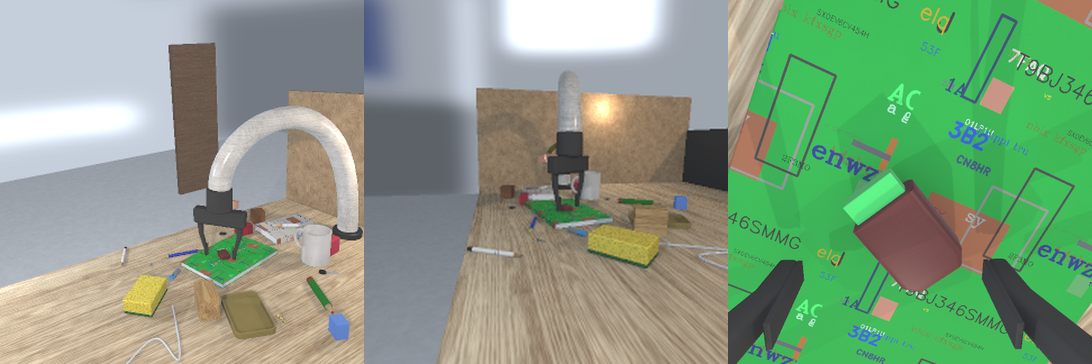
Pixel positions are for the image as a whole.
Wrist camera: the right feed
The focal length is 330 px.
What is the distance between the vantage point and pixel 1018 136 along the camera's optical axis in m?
0.13

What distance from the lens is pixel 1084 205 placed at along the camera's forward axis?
142 millimetres

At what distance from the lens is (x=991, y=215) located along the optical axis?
14.1 centimetres

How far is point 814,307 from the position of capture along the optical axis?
0.15 metres

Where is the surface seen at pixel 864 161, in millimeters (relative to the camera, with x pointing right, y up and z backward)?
(-18, 8, -133)

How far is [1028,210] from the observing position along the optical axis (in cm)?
14.1

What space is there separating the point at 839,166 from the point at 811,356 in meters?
0.10

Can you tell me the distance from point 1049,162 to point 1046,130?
0.01 meters

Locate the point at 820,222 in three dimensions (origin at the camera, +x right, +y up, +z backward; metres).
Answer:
(-0.038, -0.017, -0.140)

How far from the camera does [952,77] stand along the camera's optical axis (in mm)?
125

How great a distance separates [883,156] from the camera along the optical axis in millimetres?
133

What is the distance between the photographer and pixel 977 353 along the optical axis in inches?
6.35

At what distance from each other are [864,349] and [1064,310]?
0.09 meters

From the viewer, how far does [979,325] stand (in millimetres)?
157

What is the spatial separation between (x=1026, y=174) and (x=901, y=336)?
9.3cm

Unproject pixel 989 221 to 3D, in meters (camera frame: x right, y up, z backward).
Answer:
(0.033, -0.017, -0.142)

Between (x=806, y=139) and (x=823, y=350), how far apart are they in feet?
0.33
